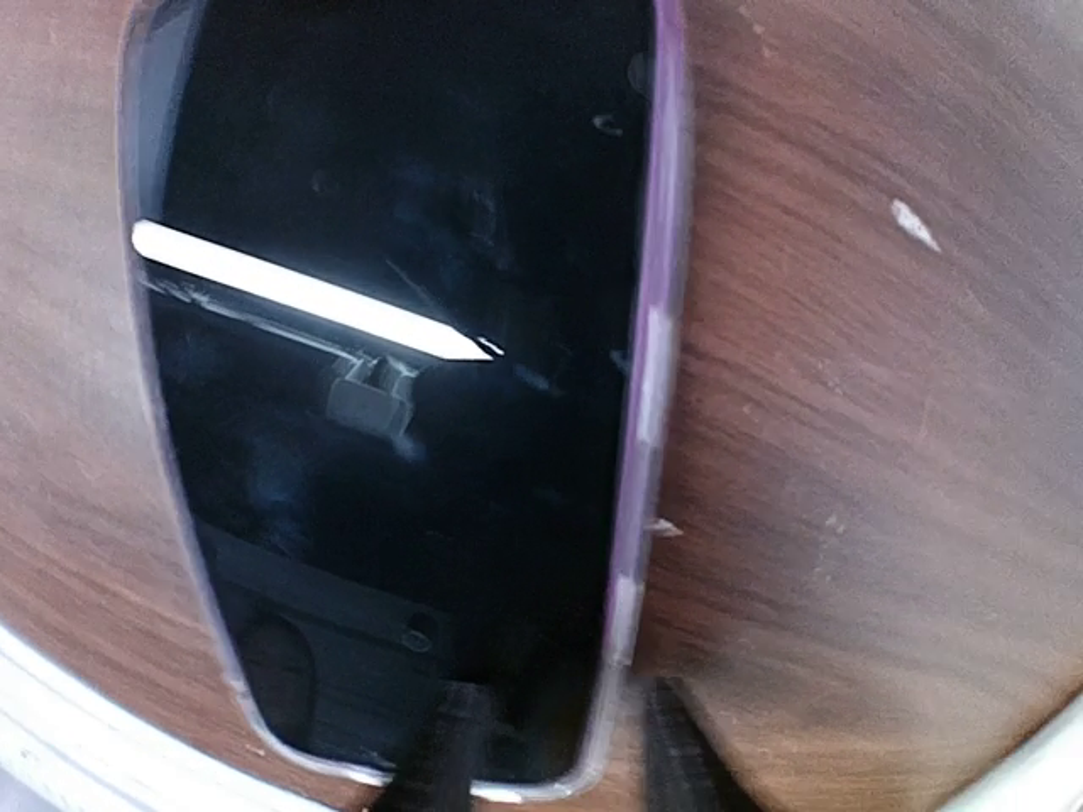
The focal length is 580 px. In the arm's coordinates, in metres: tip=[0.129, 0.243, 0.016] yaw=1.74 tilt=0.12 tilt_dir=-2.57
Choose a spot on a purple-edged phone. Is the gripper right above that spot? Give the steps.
Purple-edged phone: at (408, 207)
Going straight down, the gripper lands at: (559, 704)
Error right in the picture ≈ -0.018 m
Error up in the picture ≈ 0.083 m
Picture right, in the arm's axes = (cos(yaw), sin(yaw)) = (cos(1.74), sin(1.74)) = (-0.168, 0.986)
Picture up, in the arm's axes = (-sin(yaw), cos(yaw)) = (-0.986, -0.168)
Move = error right × picture right + error up × picture up = -0.018 × (-0.168, 0.986) + 0.083 × (-0.986, -0.168) = (-0.079, -0.032) m
New position = tip + move = (0.129, 0.243) + (-0.079, -0.032) = (0.050, 0.211) m
Distance to move = √((-0.079)² + (-0.032)²) = 0.085 m
Lined up (within 0.02 m)? 0.085 ≥ 0.02, so no
